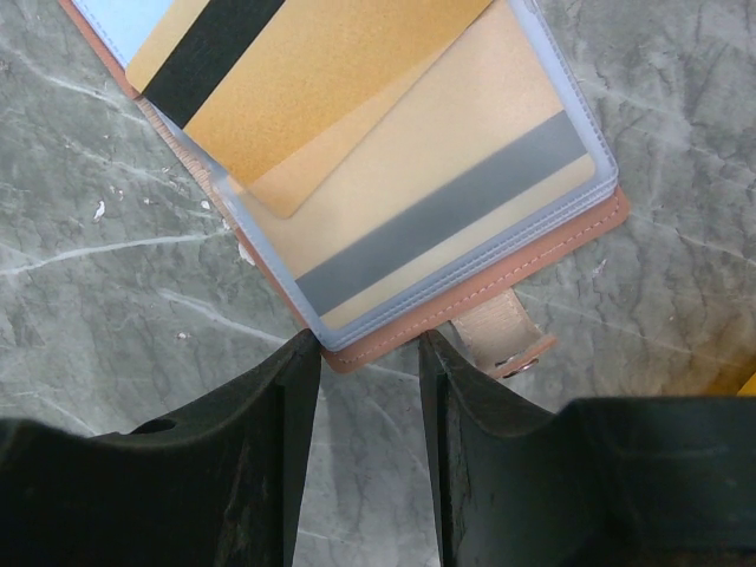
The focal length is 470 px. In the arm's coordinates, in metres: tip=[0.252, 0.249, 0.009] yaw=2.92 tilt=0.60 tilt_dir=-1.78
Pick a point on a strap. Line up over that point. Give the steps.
Strap: at (502, 337)
Spot straight below the gripper: (377, 332)
Gap right in the picture ~ 0.042 m
Gap up in the picture ~ -0.003 m
Picture right, in the arm's axes = (cos(yaw), sin(yaw)) = (cos(2.92), sin(2.92)) = (-0.976, 0.220)
Picture up, in the arm's axes = (-sin(yaw), cos(yaw)) = (-0.220, -0.976)
Move = gap right * picture right + gap up * picture up = 0.042 * (-0.976, 0.220) + (-0.003) * (-0.220, -0.976) = (-0.040, 0.012) m
Goal = tip + move = (0.252, 0.249) + (-0.040, 0.012) = (0.212, 0.261) m
Length of the move = sqrt((-0.040)**2 + 0.012**2) = 0.042 m
Lined up already (within 0.02 m)? 0.042 >= 0.02, so no
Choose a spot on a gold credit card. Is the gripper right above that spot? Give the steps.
Gold credit card: at (319, 71)
Spot straight below the gripper: (377, 332)
Gap right in the picture ~ -0.014 m
Gap up in the picture ~ 0.076 m
Picture right, in the arm's axes = (cos(yaw), sin(yaw)) = (cos(2.92), sin(2.92)) = (-0.976, 0.220)
Picture up, in the arm's axes = (-sin(yaw), cos(yaw)) = (-0.220, -0.976)
Move = gap right * picture right + gap up * picture up = -0.014 * (-0.976, 0.220) + 0.076 * (-0.220, -0.976) = (-0.003, -0.077) m
Goal = tip + move = (0.252, 0.249) + (-0.003, -0.077) = (0.249, 0.172) m
Length of the move = sqrt((-0.003)**2 + (-0.077)**2) = 0.077 m
Lined up (within 0.02 m)? 0.077 >= 0.02, so no
